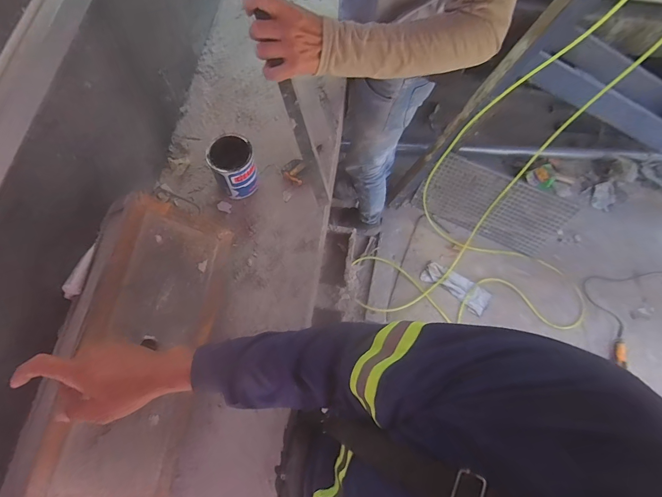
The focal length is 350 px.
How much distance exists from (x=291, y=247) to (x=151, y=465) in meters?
0.482

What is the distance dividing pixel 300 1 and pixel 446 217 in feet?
3.392

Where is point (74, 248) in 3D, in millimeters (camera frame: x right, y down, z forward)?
(-443, 1, 566)

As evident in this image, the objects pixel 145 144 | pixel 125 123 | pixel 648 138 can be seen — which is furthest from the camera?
pixel 648 138

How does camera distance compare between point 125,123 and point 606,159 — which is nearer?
point 125,123

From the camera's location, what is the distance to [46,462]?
44.2cm

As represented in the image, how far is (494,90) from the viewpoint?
116.6cm

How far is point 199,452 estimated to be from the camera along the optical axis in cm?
65.2

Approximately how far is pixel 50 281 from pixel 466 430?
0.622 meters

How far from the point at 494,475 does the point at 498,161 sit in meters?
1.788

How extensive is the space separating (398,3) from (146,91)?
54.7cm

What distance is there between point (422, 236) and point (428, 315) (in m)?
0.357

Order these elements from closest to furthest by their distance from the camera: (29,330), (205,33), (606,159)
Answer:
1. (29,330)
2. (205,33)
3. (606,159)

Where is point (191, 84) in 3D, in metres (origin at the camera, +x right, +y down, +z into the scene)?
(-0.383, -0.447, 0.921)

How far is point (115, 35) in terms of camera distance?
0.582 metres

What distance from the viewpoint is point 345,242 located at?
3.962 feet

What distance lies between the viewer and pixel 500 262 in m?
1.608

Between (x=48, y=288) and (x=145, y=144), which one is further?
(x=145, y=144)

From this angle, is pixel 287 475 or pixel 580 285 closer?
pixel 287 475

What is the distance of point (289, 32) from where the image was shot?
1.571ft

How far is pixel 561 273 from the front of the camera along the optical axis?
161.8 cm

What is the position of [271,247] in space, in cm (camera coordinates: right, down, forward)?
(-14.1, -0.2, 79.9)

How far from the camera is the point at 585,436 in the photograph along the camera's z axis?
0.639 ft
